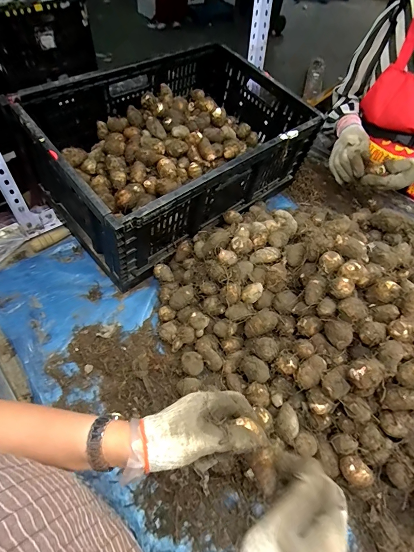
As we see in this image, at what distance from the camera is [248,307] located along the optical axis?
57.7 centimetres

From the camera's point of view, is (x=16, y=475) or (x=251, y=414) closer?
(x=16, y=475)

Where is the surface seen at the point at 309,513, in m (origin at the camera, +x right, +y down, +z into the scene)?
(0.088, 0.206, 0.276)

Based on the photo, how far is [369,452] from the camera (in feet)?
1.576

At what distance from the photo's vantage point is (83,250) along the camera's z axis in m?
0.745

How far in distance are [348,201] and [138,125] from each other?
0.611 meters

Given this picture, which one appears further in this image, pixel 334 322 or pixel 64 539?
pixel 334 322

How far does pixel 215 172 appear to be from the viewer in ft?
1.912

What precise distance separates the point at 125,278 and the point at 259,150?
38.0cm

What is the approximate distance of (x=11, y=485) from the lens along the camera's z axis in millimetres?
240

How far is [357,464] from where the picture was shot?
46.7 cm

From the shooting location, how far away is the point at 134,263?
641 mm

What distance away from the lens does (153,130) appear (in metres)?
0.787

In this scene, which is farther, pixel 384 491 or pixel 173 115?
pixel 173 115

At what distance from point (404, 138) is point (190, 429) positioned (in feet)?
2.969

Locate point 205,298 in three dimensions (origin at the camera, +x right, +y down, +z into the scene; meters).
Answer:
(-0.003, 0.043, 0.612)

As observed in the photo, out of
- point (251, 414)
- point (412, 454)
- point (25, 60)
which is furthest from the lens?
point (25, 60)

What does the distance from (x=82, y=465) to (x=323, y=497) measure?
9.37 inches

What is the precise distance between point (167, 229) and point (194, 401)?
381 millimetres

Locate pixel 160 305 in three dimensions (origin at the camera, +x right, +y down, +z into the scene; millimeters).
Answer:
(-98, 60, 654)

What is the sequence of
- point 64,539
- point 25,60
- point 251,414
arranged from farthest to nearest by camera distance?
point 25,60 > point 251,414 > point 64,539

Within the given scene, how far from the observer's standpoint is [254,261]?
60.8cm

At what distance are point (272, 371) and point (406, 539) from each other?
27.4 cm
